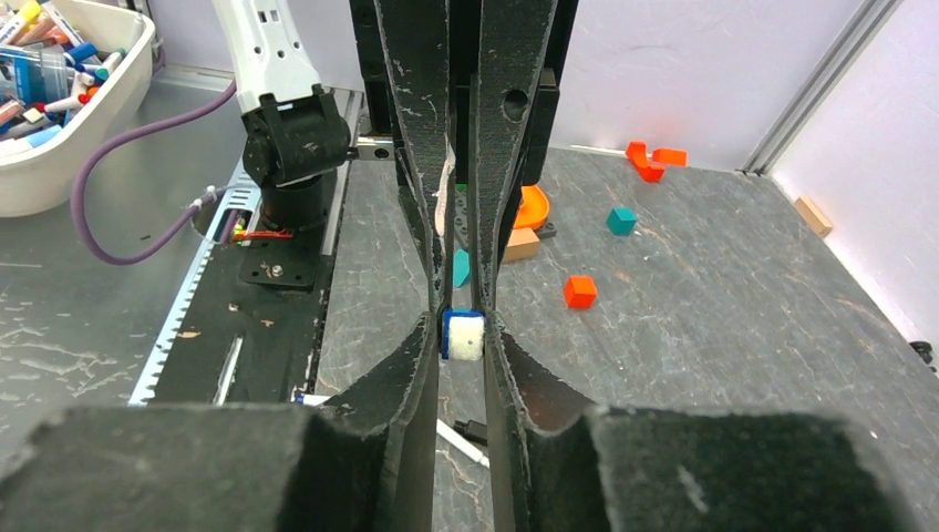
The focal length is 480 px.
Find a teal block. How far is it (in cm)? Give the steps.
Position in the image: (461, 257)
Edges: (461, 249), (461, 286)
Span in pixels = 286 − 249 = 37 px
Physical span ≈ 1.2 cm
Depth = focal length × physical span ÷ span in pixels = 480 × 1.2 ÷ 37 = 15.6 cm
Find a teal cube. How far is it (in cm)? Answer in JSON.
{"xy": [620, 221], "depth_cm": 61.1}
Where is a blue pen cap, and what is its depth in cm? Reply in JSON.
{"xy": [53, 130], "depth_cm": 46.7}
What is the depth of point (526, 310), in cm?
50.4
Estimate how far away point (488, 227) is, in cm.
15.0
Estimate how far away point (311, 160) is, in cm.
42.6
